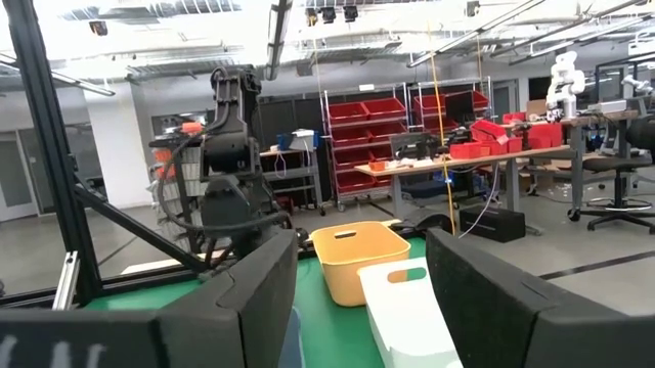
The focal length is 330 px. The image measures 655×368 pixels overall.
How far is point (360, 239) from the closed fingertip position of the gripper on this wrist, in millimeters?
556

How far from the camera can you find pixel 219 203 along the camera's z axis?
41.0 centimetres

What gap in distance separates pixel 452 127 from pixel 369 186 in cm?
109.4

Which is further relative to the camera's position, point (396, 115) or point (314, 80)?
point (314, 80)

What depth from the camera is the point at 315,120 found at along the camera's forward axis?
411.4cm

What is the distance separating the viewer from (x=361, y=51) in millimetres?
4710

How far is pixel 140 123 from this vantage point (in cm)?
497.0

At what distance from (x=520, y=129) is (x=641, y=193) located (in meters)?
1.661

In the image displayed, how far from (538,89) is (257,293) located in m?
6.105

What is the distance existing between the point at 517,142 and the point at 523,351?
293.4cm

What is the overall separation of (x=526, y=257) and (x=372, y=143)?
1806mm

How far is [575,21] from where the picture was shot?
4.520 metres

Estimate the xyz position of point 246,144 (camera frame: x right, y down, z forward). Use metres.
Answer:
(-0.116, -0.059, 0.474)

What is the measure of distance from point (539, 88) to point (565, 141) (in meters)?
2.680

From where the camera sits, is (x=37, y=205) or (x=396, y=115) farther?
(x=37, y=205)

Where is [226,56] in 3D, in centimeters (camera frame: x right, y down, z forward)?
(-137.5, -176.0, 449.9)

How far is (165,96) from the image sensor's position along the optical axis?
4.986 meters

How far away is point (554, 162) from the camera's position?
3567mm

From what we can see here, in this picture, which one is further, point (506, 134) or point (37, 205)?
point (37, 205)

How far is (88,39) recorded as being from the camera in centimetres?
386.4

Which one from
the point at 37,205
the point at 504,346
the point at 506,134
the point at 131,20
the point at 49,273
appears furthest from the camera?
the point at 37,205

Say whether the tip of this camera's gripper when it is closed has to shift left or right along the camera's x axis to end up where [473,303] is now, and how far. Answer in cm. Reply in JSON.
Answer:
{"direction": "right", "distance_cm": 2.3}

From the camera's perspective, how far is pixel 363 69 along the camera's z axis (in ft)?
16.223

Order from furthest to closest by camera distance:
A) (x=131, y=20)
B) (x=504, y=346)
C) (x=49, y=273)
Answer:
(x=131, y=20), (x=49, y=273), (x=504, y=346)

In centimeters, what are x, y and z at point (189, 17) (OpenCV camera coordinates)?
(-151.2, -184.5, 361.6)

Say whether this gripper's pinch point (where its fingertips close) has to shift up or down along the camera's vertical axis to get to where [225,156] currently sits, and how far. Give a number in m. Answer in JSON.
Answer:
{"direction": "up", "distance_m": 0.060}

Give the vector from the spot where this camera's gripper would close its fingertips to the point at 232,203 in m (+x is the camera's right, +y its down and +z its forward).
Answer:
(-0.127, 0.003, 0.300)
